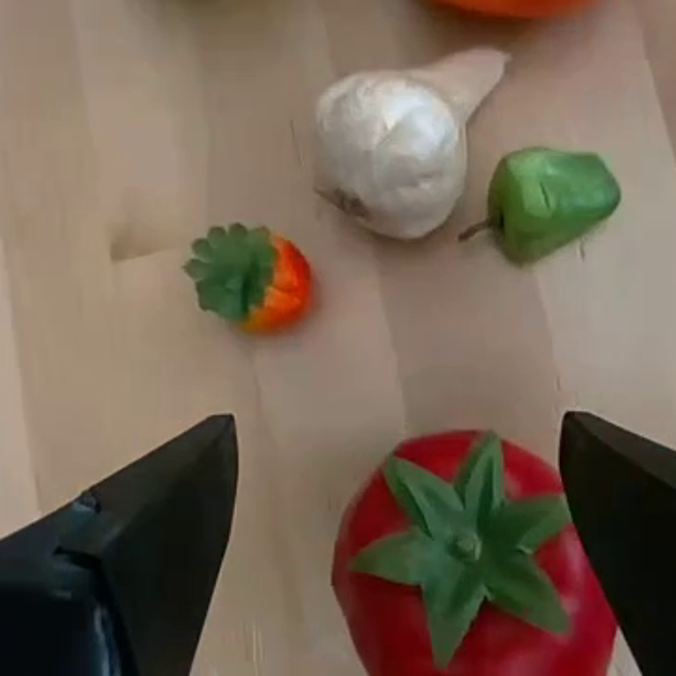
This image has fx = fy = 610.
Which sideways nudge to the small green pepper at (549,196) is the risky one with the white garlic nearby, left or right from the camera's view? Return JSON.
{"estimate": "left"}
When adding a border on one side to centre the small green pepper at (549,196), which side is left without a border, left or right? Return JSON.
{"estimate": "left"}
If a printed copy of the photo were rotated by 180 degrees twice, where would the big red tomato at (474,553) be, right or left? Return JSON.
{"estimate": "right"}
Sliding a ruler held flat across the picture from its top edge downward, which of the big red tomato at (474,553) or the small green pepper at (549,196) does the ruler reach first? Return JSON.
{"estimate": "the small green pepper"}
